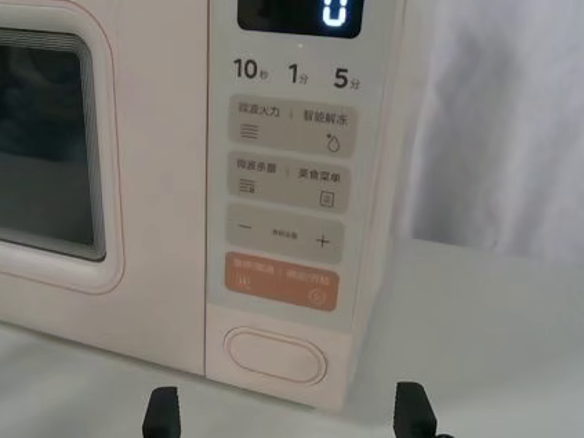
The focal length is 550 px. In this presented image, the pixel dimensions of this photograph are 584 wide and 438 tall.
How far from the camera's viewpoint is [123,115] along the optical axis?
0.862 ft

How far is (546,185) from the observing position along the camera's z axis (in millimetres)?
574

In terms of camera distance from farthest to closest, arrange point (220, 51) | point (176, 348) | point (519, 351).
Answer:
point (519, 351)
point (176, 348)
point (220, 51)

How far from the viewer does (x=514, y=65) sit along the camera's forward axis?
54.0 cm

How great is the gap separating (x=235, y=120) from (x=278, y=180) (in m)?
0.033

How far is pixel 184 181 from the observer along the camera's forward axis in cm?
26.6

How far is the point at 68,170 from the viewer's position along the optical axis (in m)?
0.289

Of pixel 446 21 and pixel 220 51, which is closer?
pixel 220 51

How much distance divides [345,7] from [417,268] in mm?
305

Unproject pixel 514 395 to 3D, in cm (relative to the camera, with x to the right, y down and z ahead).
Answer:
(13.7, 10.9, 34.3)

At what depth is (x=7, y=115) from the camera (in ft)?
0.940

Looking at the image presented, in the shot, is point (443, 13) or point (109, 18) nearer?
point (109, 18)

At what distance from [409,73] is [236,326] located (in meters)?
0.158

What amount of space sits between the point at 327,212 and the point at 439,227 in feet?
1.290

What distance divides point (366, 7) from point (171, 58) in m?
0.089

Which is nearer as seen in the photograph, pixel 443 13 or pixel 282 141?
pixel 282 141

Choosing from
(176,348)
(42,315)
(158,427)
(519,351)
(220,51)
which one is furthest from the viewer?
(519,351)

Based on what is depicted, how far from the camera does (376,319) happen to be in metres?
0.404

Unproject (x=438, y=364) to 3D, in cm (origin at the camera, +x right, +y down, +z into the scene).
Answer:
(9.6, 9.6, 36.4)

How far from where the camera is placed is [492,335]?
0.401 metres

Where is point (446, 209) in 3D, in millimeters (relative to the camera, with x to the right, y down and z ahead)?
(169, -11, 607)

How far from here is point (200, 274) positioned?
0.284 m

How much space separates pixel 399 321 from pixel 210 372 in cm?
16.0
